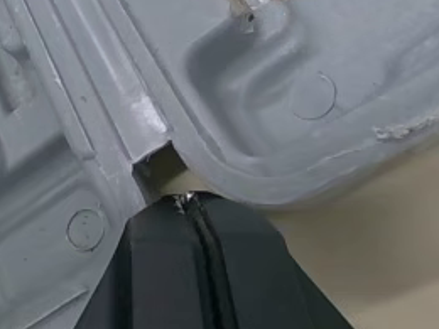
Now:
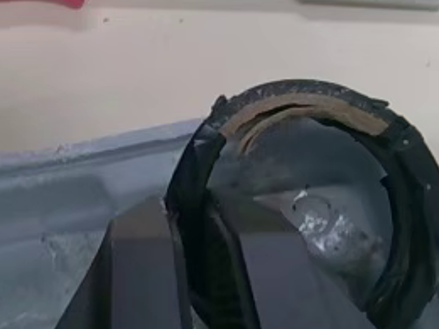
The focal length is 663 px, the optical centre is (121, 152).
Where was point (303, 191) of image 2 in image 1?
out of view
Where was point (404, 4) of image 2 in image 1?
out of view
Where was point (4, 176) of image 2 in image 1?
out of view
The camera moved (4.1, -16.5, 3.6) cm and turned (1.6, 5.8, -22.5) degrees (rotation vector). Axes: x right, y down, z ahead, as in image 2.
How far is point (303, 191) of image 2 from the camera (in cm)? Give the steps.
Match in image 1: out of view, so can't triangulate
Depth by eye ≈ 10.7 cm
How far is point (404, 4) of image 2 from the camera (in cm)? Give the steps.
Match in image 1: out of view, so can't triangulate
Depth by eye ≈ 17.1 cm
